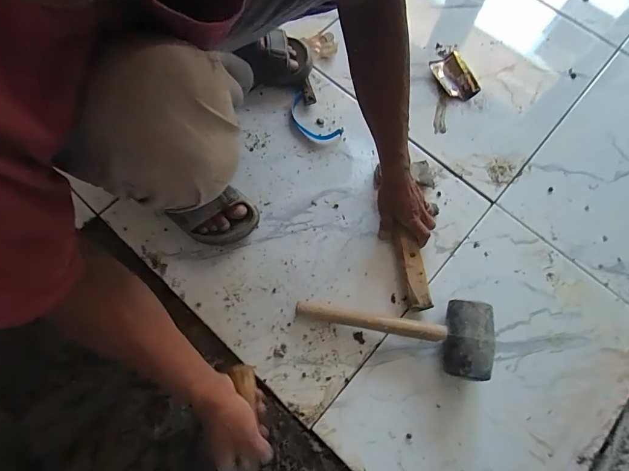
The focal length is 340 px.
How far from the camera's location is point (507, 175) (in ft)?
2.131

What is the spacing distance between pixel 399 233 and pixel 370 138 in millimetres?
211

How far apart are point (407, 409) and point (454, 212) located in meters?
0.345

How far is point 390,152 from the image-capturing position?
494 mm

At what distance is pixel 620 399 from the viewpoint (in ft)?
1.772

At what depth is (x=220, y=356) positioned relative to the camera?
53.5cm

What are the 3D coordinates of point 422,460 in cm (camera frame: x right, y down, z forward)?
(15.8, 33.1, 50.0)

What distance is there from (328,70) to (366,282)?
461 mm

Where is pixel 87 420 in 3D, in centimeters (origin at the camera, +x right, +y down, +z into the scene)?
(-31.9, 26.0, 47.9)

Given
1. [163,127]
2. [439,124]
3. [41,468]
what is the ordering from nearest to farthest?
1. [163,127]
2. [41,468]
3. [439,124]

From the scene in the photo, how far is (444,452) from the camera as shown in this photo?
50.5 cm

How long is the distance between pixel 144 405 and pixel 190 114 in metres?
0.443

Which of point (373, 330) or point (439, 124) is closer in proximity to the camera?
point (373, 330)

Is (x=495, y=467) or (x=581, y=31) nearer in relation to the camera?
(x=495, y=467)

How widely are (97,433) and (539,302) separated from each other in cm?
70.6

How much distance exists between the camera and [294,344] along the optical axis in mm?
545

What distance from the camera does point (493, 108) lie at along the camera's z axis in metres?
0.697

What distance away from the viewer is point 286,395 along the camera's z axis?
0.521 meters

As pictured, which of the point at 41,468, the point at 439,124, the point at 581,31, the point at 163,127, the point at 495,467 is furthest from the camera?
the point at 581,31

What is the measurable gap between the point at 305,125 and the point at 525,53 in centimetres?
52.9

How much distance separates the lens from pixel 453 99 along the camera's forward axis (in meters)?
0.702

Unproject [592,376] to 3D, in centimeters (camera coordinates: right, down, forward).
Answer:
(44.3, 22.5, 54.4)

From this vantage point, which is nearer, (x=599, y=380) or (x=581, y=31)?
(x=599, y=380)
